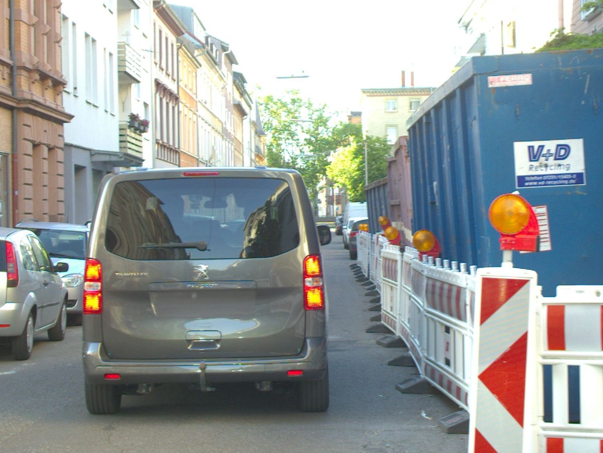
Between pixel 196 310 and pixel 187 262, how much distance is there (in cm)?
36

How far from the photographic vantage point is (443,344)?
37.4ft

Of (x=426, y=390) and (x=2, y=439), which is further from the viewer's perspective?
(x=426, y=390)

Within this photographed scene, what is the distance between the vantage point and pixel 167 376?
963 centimetres

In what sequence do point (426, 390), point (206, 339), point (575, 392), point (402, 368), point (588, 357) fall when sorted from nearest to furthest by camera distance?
point (588, 357) → point (575, 392) → point (206, 339) → point (426, 390) → point (402, 368)

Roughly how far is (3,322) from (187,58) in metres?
52.8

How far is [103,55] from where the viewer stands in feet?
138

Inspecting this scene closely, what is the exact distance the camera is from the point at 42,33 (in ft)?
104

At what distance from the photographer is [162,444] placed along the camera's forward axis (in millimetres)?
9067

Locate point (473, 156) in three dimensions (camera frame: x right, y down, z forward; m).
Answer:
(1.22, -0.49, 9.81)

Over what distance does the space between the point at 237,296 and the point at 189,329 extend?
41cm

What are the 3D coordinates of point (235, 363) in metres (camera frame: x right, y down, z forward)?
(-0.47, 0.96, 9.72)

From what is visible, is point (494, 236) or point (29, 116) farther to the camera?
point (29, 116)

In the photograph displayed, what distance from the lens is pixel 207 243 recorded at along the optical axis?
32.1 feet

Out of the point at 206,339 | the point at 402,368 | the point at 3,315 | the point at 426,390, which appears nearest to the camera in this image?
the point at 206,339

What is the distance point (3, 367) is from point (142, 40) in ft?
124

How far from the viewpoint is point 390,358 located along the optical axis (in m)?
14.8

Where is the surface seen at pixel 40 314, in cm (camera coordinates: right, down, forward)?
(-295, 99, 1559)

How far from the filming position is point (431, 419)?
413 inches

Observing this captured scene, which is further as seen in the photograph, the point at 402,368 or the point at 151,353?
the point at 402,368

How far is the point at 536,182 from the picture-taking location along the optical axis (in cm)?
889

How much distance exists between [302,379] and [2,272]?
20.3ft

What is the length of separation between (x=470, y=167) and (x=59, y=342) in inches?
341
